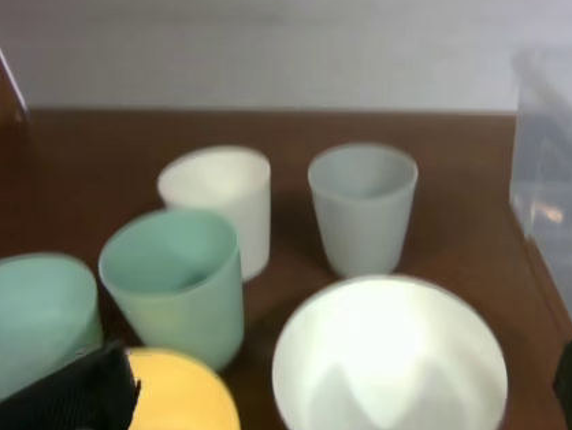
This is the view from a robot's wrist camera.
A tool is carried from the grey cup at column 363, row 173 straight over to the green cup at column 171, row 275. Does it head left or right in the picture? Answer in JSON.
=> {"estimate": "left"}
In a selfie-style mirrored version of this photo, is the green cup at column 171, row 275 on the right side? Answer in JSON.
=> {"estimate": "yes"}
Scanning the photo from its right edge to its left, does the centre come before or after the yellow bowl at column 186, row 419? Answer in JSON.
=> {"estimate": "before"}
If you spun the picture half a turn, which of the green cup at column 171, row 275 or the grey cup at column 363, row 173 would sit higher in the frame? Answer in JSON.
=> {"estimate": "the green cup"}
